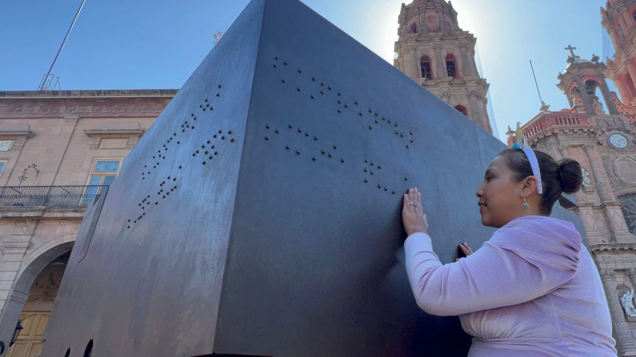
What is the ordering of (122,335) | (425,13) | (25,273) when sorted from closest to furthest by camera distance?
1. (122,335)
2. (25,273)
3. (425,13)

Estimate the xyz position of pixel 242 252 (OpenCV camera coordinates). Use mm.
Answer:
(-220, 220, 1210)

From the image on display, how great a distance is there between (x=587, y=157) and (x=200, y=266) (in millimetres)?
23160

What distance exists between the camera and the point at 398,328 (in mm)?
1423

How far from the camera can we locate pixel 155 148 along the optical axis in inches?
100

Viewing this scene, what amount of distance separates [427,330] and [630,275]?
19.7 metres

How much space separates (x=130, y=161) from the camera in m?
3.11

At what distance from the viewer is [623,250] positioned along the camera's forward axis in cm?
1604

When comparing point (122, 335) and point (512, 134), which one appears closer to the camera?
point (122, 335)

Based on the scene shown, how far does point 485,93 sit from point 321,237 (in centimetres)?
2427

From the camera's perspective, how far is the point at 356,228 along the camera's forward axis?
4.92 feet

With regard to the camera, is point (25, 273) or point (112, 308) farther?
point (25, 273)

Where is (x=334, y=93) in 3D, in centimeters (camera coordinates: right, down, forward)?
(8, -39, 179)

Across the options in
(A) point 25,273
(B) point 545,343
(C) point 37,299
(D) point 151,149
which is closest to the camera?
(B) point 545,343

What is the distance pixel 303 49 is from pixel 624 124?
25823 mm

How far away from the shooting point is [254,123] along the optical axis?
4.79 ft

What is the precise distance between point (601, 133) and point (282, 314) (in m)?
25.1

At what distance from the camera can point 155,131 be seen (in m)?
2.81

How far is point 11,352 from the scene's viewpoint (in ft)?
46.2

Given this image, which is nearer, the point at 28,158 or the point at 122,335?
the point at 122,335

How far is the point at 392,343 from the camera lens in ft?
4.55

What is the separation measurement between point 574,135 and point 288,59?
22806 mm

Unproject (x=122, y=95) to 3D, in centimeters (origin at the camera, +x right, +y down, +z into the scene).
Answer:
(-816, -353, 1743)
